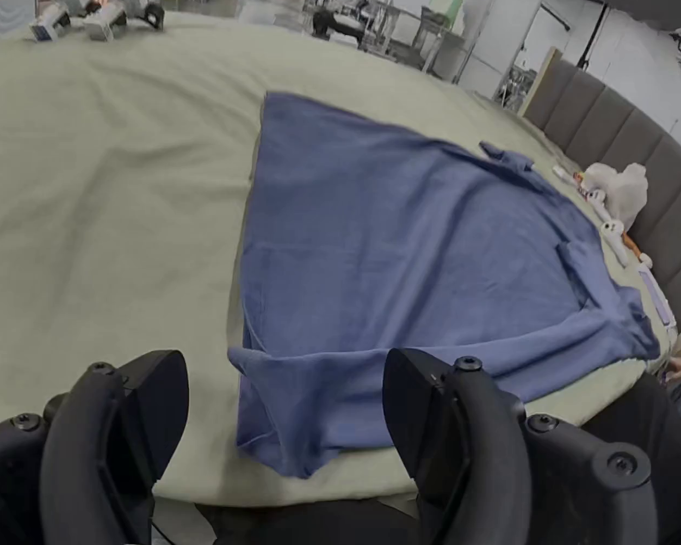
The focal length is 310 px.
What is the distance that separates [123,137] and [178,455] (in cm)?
28.3

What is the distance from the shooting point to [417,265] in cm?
26.4

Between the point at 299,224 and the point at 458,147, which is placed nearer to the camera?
the point at 299,224

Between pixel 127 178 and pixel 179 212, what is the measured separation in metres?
0.062

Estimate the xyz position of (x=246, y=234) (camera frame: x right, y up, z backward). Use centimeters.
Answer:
(-6.9, 2.7, -21.8)

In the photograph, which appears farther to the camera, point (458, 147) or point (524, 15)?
point (524, 15)

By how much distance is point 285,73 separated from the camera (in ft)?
1.559

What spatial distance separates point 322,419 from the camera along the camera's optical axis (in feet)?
0.522

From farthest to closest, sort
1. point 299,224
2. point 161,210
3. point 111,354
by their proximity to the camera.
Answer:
point 299,224 > point 161,210 > point 111,354

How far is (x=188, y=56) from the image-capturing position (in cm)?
40.9

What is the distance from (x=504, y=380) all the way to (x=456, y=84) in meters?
3.919

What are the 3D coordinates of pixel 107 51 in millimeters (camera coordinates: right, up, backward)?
(-416, 390, -343)

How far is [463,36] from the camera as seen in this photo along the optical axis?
112.94 inches

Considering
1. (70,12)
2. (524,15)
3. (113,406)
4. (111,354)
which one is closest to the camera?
(113,406)

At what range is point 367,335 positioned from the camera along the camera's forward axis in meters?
0.209

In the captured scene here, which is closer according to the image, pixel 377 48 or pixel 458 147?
pixel 458 147

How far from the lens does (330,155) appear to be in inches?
12.64

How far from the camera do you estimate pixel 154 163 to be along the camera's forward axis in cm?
22.6

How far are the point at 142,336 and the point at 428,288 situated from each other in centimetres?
21.3

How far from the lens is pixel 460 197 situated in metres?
0.359

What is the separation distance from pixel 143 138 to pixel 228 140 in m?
0.090

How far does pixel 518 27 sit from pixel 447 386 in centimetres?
334.5

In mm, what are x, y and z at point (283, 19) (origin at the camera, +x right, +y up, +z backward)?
(-686, 3589, -3337)
